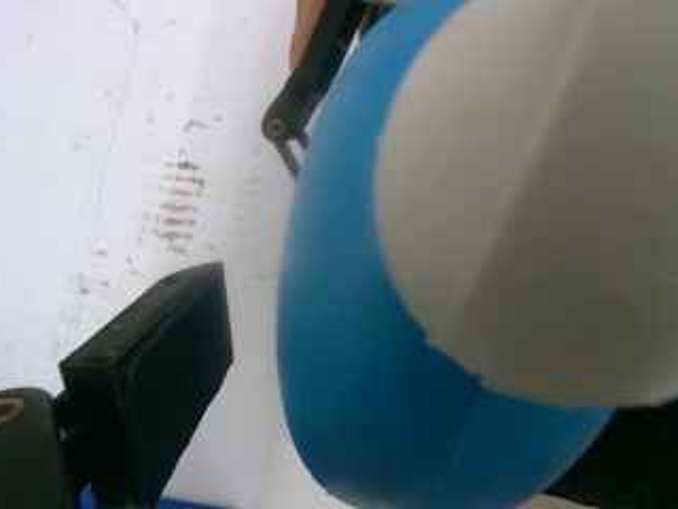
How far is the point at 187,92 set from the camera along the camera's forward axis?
374 millimetres

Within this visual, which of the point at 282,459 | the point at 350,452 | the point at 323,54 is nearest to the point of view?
the point at 350,452

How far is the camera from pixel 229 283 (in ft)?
1.205

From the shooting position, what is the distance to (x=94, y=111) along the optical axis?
0.375 m

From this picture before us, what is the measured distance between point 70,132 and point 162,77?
8.3 cm

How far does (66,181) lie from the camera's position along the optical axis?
37.4 cm

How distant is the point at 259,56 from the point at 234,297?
19.4cm

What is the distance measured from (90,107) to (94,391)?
37.6 cm

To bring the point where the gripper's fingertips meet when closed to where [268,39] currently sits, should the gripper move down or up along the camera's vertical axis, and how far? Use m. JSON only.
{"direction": "up", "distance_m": 0.180}

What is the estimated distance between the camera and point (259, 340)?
1.197 ft

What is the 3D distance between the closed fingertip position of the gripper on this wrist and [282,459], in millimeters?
298

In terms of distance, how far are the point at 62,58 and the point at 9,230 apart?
0.141 m

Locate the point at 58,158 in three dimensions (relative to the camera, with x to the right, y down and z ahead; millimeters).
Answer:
(-219, -76, 375)

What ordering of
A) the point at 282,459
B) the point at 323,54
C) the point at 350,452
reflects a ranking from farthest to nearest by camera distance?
1. the point at 282,459
2. the point at 323,54
3. the point at 350,452

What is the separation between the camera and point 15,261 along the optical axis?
0.373m

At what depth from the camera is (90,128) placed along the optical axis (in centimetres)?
37.5

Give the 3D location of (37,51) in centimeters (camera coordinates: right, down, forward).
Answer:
(-23.7, -16.0, 37.8)

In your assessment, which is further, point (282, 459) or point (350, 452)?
point (282, 459)

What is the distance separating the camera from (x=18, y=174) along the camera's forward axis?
0.375 metres

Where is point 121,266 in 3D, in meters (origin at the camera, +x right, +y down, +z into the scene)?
(-0.168, 0.009, 0.370)

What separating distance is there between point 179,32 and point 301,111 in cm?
28.8

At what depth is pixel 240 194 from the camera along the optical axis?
1.212ft

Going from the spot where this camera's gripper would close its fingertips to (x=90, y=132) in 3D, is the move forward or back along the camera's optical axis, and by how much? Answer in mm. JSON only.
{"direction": "forward", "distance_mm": 262}

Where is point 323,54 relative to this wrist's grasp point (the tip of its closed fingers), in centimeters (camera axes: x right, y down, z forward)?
(-2.2, -6.8, 2.7)

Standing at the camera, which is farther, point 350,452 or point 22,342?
point 22,342

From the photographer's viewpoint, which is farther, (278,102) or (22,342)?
(22,342)

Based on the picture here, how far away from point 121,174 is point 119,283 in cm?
8.5
